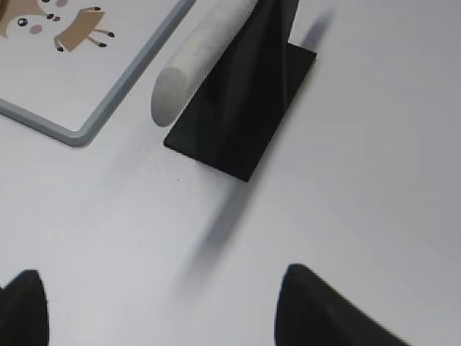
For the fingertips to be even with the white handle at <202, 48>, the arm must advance 6.2 in.
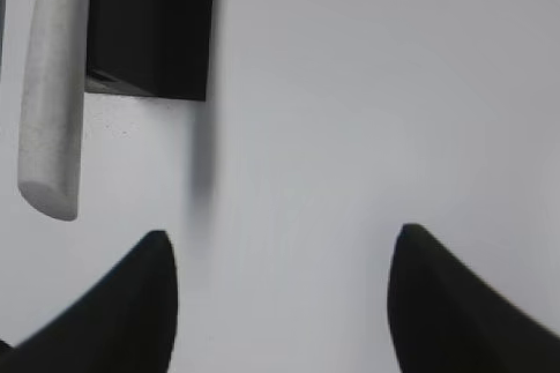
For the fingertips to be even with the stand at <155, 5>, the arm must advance 9.4 in.
